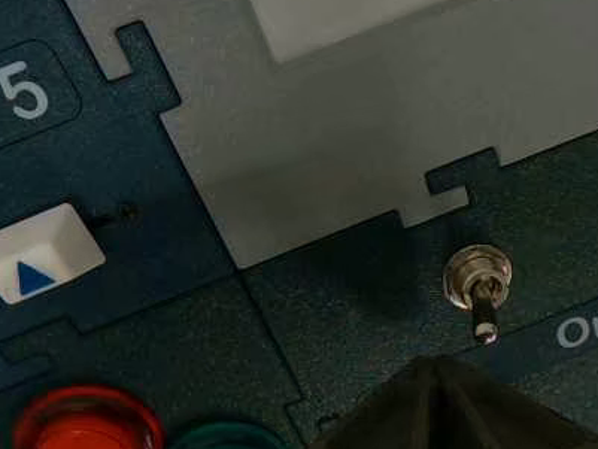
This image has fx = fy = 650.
<question>I want to know how far pixel [182, 14] is from the white slider at [41, 254]. Answer in centimeters.</question>
<answer>5.1 centimetres</answer>
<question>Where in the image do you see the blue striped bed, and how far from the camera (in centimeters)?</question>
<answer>Not in this picture</answer>
